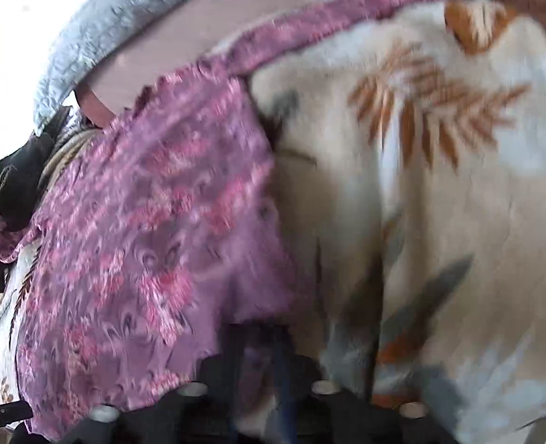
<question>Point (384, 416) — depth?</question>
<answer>Roughly 6.3 centimeters.</answer>
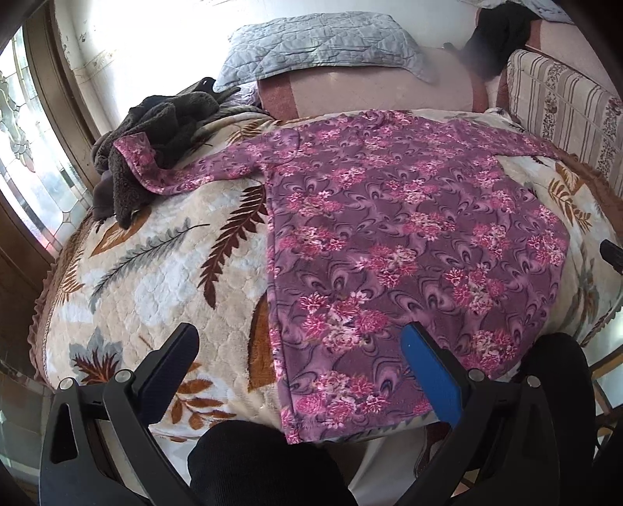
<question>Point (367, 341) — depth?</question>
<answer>Roughly 19.3 centimeters.</answer>
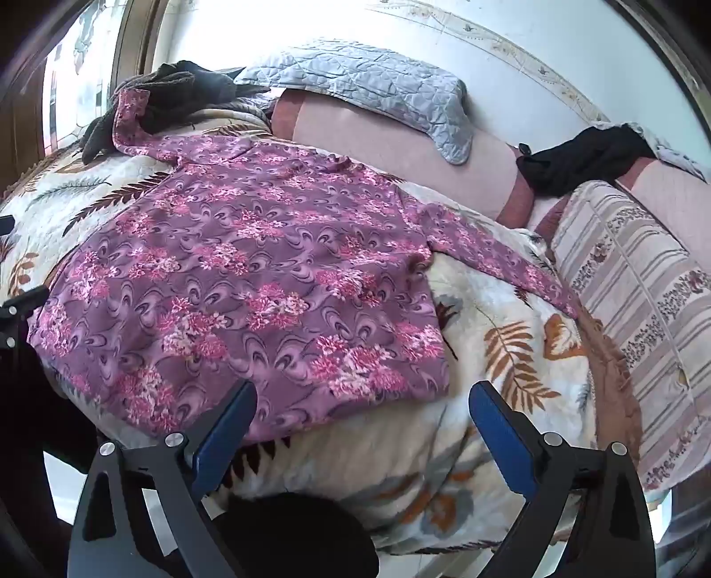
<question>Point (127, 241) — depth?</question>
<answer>Roughly 23.5 centimeters.</answer>
